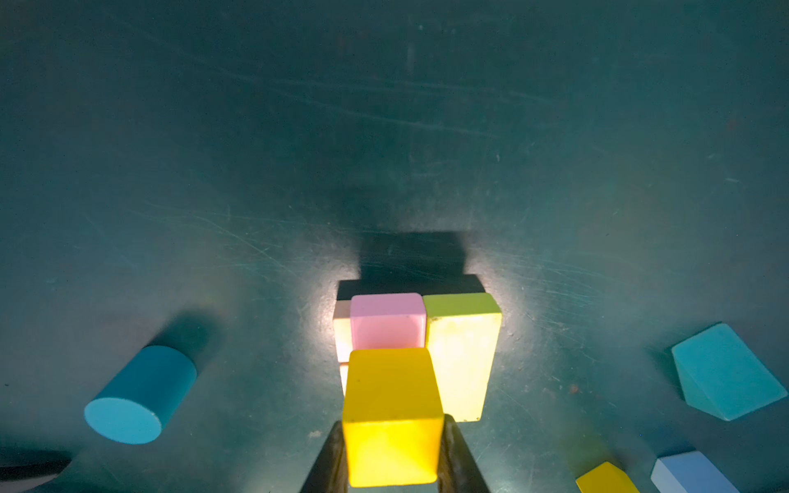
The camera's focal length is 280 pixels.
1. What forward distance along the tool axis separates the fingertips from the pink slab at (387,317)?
2.6 centimeters
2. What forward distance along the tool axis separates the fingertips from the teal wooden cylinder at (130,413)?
2.3 centimeters
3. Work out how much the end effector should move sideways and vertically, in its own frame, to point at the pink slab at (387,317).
0.1 centimeters right, 2.6 centimeters up
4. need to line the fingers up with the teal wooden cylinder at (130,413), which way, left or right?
Left
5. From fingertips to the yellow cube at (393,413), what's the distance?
1.7 centimeters
